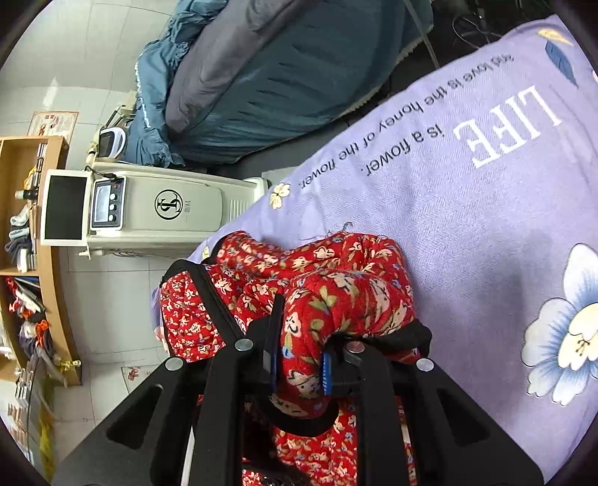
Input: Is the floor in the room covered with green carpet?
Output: No, the floor is covered with pale tiles.
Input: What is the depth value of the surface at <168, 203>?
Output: Around 91.4 centimeters
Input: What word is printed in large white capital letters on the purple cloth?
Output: LIFE
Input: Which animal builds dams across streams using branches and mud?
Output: The beaver
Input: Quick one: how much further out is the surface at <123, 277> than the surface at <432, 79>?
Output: Around 100.5 centimeters
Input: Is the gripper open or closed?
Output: The gripper is partly open, with fabric between its jaws.
